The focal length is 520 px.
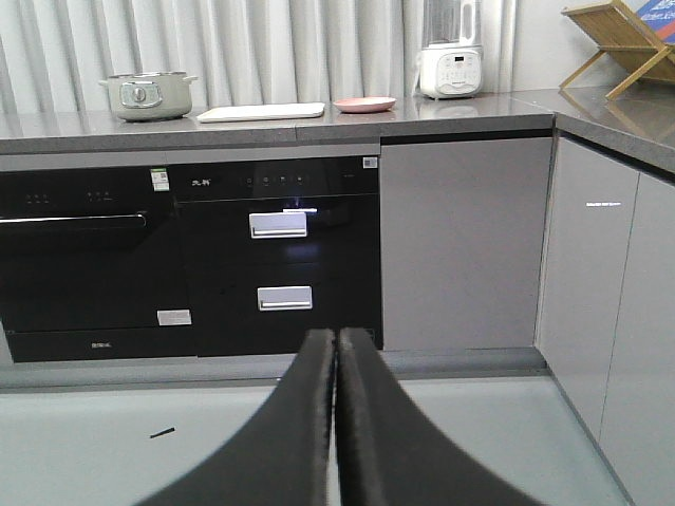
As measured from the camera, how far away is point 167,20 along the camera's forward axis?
190.9 cm

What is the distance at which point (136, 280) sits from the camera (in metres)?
1.587

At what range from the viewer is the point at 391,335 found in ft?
5.425

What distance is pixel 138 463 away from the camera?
142.5 centimetres

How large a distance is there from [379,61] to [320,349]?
198.0 centimetres

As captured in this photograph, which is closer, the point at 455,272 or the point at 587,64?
the point at 455,272

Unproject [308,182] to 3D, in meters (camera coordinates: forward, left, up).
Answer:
(1.463, 0.080, 0.199)

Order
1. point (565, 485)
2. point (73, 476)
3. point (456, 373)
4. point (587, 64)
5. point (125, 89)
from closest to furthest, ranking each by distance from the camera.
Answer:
point (565, 485), point (73, 476), point (125, 89), point (456, 373), point (587, 64)

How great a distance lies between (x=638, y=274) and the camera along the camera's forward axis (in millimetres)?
1021

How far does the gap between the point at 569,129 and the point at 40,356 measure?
170.0 centimetres

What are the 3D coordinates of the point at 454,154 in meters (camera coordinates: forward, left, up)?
(1.419, -0.320, 0.268)

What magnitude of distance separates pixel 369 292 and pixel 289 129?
21.38 inches

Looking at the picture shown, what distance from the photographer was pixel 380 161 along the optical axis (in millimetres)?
1433

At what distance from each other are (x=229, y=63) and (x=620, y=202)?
146.3 cm

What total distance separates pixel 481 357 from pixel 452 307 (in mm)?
212

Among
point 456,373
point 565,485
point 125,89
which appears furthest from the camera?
point 456,373

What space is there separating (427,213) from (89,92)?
1.414 m

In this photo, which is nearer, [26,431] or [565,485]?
[565,485]

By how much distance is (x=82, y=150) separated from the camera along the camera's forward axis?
143.4cm

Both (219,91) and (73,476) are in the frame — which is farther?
(219,91)

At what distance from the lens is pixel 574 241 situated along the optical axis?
1.315 m

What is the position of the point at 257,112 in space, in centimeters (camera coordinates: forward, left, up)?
(166.5, 25.7, 45.1)

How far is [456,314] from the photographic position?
5.303ft
